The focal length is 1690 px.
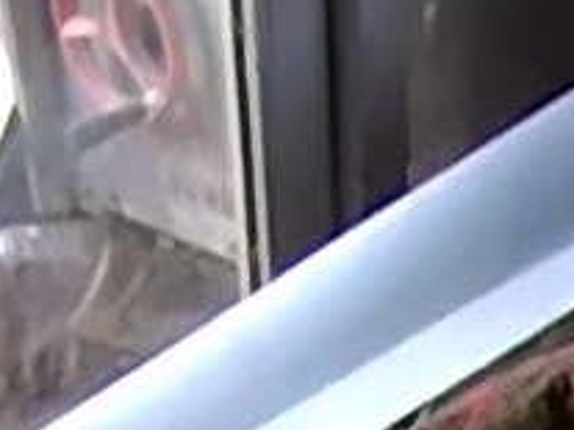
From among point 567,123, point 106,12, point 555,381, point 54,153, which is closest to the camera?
point 555,381

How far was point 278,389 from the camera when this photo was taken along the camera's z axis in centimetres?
106.6

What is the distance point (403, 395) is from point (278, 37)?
270mm

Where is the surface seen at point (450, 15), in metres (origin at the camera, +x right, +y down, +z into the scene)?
(0.118, -0.144, 1.231)

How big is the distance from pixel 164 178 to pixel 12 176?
239mm

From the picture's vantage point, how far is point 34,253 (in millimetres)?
1667

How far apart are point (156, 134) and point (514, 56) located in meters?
0.335

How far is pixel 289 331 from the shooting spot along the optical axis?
1.071 metres

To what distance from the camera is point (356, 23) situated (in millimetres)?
1152

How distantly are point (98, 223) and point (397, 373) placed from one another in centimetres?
68.7

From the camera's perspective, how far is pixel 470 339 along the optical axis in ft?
3.318

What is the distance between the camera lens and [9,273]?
1.683m

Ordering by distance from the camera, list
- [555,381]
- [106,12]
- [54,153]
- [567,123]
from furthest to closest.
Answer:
[54,153] → [106,12] → [567,123] → [555,381]

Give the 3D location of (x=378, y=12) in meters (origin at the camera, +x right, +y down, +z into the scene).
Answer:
(0.062, -0.137, 1.156)

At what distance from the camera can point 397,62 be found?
118.2 centimetres

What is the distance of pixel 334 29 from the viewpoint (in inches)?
45.31

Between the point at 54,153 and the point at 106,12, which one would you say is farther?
the point at 54,153

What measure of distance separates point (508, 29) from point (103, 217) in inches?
20.14

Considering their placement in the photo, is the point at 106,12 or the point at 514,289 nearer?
the point at 514,289

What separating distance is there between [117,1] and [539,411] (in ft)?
2.126

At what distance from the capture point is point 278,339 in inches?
42.02

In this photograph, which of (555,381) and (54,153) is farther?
(54,153)

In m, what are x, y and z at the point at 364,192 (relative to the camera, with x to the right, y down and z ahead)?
(0.055, -0.016, 1.198)
